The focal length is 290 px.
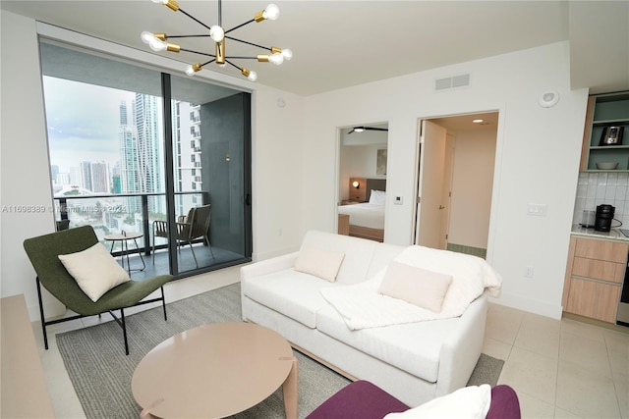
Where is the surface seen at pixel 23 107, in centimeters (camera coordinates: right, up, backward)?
(-259, 91, -261)

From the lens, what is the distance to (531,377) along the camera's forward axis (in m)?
2.11

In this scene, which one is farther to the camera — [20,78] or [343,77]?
[343,77]

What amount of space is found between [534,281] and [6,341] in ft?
14.2

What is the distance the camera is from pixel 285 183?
502 cm

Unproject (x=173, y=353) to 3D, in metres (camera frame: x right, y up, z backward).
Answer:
(-0.82, -0.84, -1.71)

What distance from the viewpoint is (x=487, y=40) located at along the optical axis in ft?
9.38

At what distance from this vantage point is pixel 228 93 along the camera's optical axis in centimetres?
446

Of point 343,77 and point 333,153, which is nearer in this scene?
point 343,77

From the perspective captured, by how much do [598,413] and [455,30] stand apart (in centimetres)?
305

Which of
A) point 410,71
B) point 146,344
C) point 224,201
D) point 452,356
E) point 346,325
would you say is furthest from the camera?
point 224,201

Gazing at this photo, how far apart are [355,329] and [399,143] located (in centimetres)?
286

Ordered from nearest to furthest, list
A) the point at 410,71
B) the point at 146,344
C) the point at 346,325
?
the point at 346,325 → the point at 146,344 → the point at 410,71

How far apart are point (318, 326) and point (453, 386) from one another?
89 cm

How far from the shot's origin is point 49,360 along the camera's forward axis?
218 centimetres

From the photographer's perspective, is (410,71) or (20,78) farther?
(410,71)

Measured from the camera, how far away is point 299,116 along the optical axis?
5113mm

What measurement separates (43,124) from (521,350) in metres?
4.66

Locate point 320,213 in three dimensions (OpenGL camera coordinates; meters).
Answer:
(0.11, -0.07, -5.06)

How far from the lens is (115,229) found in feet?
13.1

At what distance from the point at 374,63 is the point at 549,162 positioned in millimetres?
2160

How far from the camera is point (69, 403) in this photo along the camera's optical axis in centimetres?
179

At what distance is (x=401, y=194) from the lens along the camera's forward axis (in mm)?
4043
